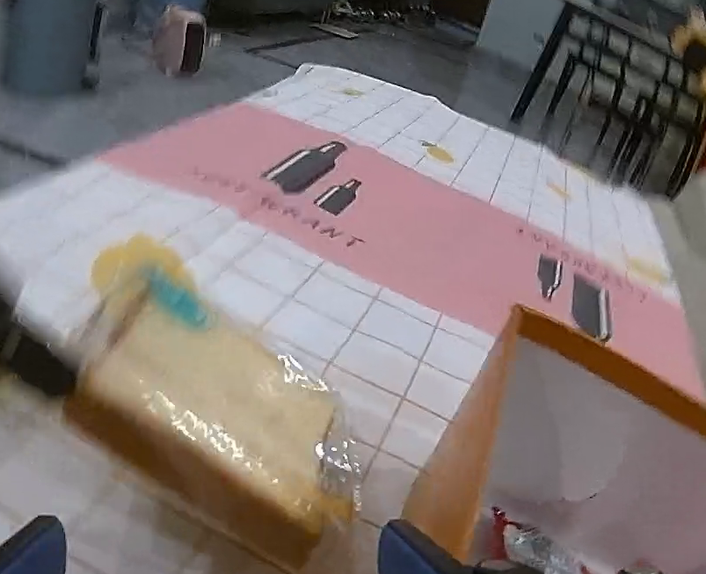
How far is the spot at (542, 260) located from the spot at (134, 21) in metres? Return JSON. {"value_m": 2.52}
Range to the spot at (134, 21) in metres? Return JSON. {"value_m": 2.59}
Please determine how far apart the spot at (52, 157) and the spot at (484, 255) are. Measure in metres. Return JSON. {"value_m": 1.17}
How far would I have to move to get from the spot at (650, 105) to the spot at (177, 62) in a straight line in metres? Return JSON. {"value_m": 2.63}
